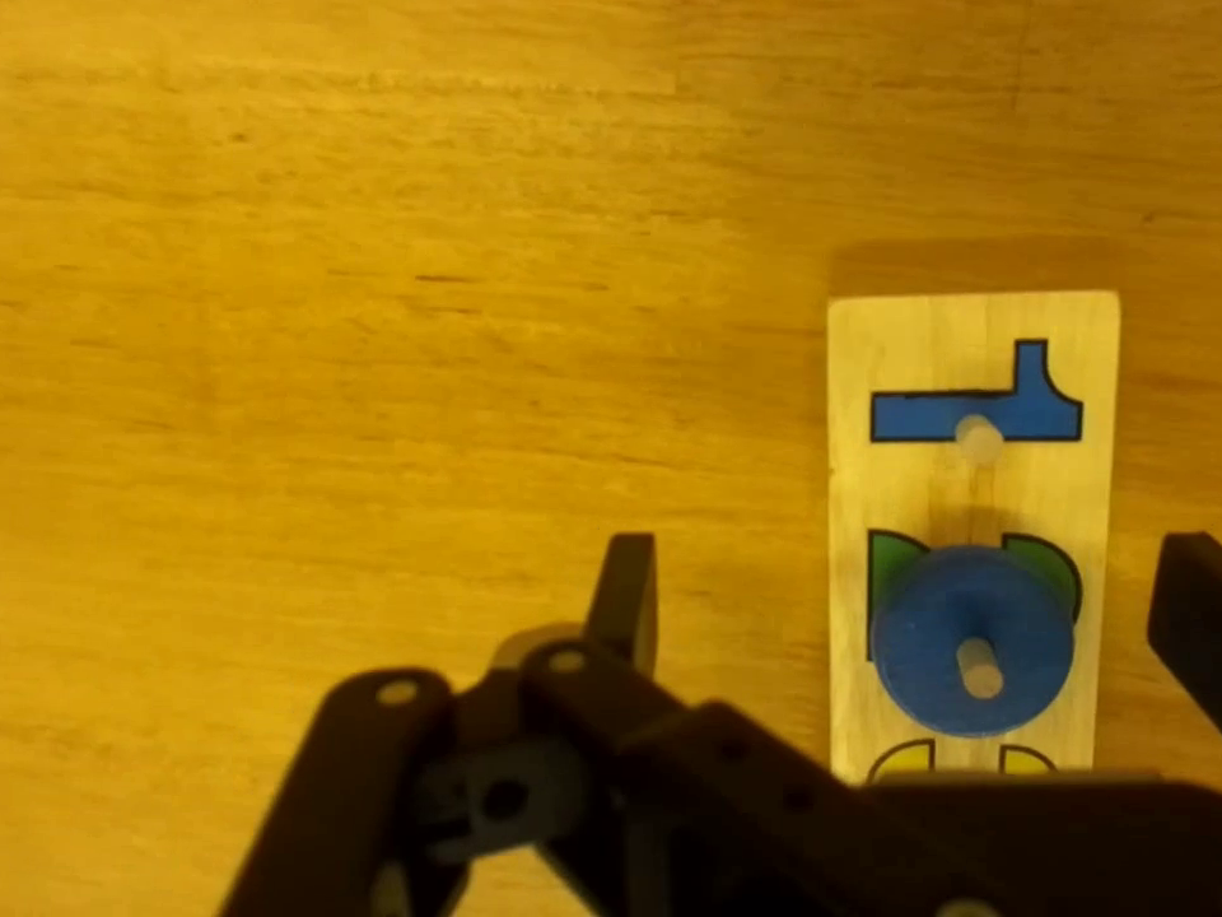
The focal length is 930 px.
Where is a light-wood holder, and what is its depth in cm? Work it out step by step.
Position in the image: (908, 497)
Opposite edges: (829, 536), (1108, 536)
Apparent size = 1108 - 829 = 279 px
Real size ≈ 5.5 cm
Depth = focal length · real size / apparent size = 930 · 5.5 / 279 = 18.3 cm
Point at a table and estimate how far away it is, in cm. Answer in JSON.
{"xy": [373, 383], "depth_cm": 19.8}
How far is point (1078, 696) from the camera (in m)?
0.19
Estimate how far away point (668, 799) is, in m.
0.09
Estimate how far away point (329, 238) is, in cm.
19.1
